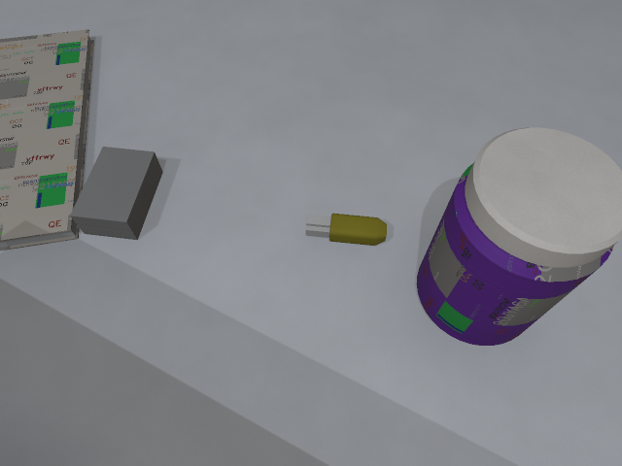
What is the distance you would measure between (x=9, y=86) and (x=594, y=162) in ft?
1.258

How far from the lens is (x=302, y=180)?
0.316 m

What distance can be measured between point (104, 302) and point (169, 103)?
16.3cm

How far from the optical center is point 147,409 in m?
0.239

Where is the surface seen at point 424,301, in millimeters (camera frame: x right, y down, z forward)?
(63, 38, 258)

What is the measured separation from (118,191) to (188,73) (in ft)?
0.445

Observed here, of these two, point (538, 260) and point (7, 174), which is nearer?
point (538, 260)

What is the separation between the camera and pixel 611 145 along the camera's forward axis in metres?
0.334

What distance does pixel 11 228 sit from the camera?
28.2cm

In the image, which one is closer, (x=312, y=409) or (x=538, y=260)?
(x=538, y=260)

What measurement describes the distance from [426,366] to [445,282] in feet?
0.180

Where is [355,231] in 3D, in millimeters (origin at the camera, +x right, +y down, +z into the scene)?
(27, -1, 280)

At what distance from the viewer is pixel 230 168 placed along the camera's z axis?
0.321 m

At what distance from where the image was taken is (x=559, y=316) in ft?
0.875

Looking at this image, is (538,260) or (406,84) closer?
(538,260)

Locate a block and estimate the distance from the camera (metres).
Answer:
(118, 193), 0.284 metres

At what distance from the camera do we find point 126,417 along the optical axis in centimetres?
23.7

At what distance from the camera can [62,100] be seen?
339mm
